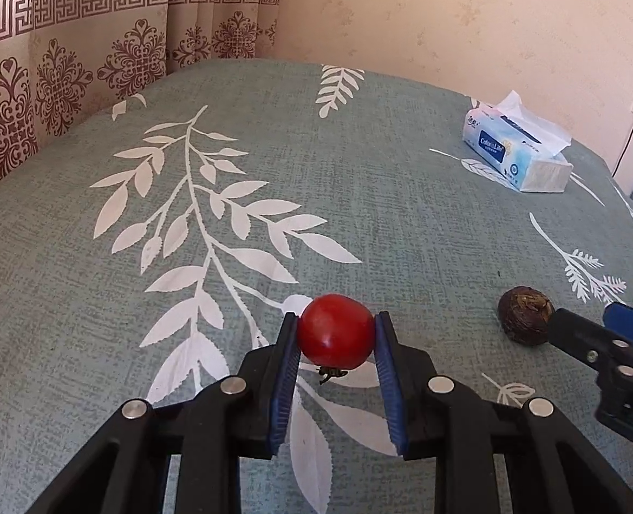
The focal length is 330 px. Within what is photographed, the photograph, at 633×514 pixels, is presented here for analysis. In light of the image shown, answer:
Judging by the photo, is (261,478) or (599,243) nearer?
(261,478)

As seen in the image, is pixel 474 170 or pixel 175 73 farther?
pixel 175 73

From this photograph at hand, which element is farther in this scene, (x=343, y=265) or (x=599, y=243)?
(x=599, y=243)

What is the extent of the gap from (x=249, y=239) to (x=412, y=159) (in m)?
0.19

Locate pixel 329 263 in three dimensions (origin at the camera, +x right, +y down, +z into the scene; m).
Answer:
(0.008, 0.004, 0.201)

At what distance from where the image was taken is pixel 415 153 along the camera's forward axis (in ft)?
1.06

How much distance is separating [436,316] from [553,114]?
1.24 metres

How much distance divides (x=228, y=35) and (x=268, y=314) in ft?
2.33

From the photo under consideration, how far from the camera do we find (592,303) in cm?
19.7

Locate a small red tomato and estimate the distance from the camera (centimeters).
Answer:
(337, 330), 10.7 centimeters

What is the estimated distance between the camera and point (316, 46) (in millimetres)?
938

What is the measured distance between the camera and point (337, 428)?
13.1cm

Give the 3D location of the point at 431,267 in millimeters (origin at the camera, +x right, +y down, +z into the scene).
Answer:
(75, 7, 210)

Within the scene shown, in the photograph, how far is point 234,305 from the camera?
0.17 m

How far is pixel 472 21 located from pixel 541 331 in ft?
3.57

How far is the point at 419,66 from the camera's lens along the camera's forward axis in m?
0.93

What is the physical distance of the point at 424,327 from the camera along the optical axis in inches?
6.91

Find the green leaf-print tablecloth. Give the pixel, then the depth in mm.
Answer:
[210,216], 218 mm

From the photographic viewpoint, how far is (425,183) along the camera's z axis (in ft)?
0.92
